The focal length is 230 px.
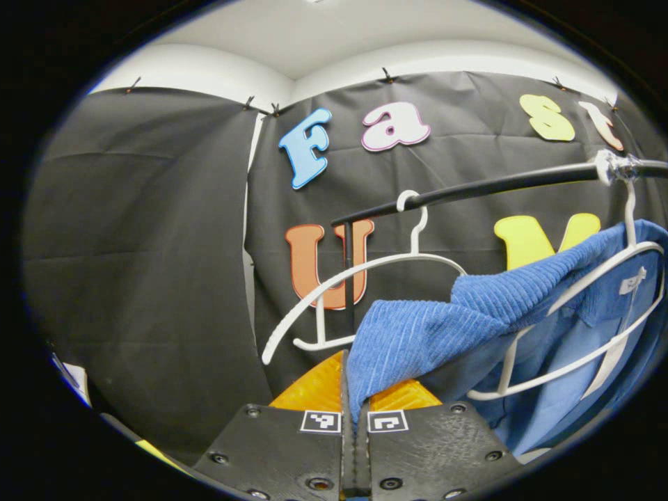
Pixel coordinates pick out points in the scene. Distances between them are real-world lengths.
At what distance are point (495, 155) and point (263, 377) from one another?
1.062 m

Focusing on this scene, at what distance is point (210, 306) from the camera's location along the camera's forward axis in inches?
23.44

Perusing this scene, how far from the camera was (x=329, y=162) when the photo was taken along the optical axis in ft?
2.018

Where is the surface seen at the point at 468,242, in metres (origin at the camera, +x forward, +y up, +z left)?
(0.445, 0.023, -0.308)

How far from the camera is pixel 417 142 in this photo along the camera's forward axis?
49.6cm

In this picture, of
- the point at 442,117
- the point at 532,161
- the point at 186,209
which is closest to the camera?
the point at 532,161

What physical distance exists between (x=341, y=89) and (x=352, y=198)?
1.677ft

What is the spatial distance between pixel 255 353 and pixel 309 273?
388 mm

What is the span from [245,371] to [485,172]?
98.2 centimetres

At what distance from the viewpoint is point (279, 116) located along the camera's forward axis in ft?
2.394

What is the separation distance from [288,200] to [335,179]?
0.571 ft

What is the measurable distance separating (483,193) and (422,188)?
1.143ft

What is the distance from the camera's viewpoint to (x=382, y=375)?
0.087 metres

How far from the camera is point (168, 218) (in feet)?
1.738

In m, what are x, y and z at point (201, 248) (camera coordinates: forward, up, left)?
(0.598, 0.011, 0.409)

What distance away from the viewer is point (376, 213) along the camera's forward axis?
1.031 ft

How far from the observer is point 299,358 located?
2.187ft

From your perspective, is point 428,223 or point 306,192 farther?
point 306,192

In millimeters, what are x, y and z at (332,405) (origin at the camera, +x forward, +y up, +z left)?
(74, -75, 3)

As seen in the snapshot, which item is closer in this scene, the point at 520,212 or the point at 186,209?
the point at 520,212

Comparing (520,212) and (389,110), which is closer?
(520,212)

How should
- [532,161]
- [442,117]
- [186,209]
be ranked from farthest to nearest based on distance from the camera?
1. [186,209]
2. [442,117]
3. [532,161]

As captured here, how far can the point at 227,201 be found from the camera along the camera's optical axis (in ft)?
2.169
